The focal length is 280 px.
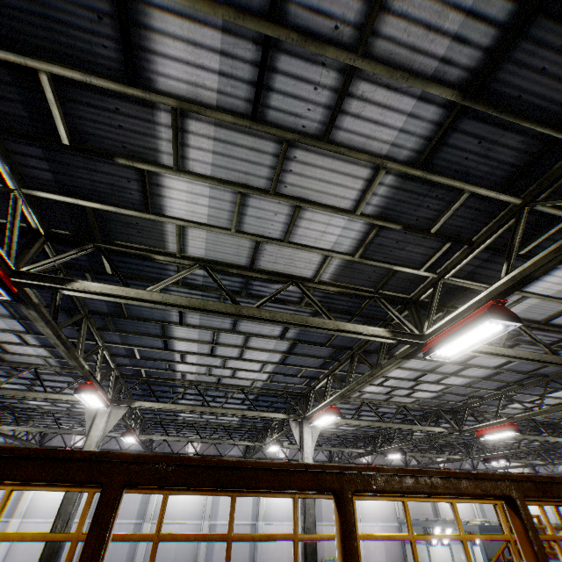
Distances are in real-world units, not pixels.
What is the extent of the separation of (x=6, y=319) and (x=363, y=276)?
9.56 m

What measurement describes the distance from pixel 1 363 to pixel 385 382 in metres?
14.1

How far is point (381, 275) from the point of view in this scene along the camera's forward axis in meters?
5.93

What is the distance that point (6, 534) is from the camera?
3520mm

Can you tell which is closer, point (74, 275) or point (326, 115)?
point (326, 115)

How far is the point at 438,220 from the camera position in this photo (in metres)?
4.71

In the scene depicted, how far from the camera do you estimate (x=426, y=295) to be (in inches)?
243

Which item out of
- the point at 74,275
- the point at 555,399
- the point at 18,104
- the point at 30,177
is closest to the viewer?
the point at 18,104

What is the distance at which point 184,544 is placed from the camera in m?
19.4

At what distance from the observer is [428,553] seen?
69.1ft

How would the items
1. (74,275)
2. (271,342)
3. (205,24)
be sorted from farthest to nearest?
(271,342) > (74,275) > (205,24)

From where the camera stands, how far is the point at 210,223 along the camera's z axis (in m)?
4.91

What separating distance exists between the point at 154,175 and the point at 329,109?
2657 millimetres

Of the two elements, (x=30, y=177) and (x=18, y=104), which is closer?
(x=18, y=104)

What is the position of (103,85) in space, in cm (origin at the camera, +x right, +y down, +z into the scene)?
(-205, -225, 323)

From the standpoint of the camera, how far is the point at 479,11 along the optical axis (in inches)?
108

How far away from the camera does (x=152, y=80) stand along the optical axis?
324 centimetres

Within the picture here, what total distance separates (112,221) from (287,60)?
12.5 feet

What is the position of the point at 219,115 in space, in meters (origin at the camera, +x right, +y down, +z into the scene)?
(-0.75, -2.04, 3.46)

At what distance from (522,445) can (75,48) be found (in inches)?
1270

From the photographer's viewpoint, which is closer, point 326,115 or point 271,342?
point 326,115

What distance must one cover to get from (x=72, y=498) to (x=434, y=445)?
24.3 metres

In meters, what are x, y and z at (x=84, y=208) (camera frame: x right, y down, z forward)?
(-3.29, -1.21, 4.71)
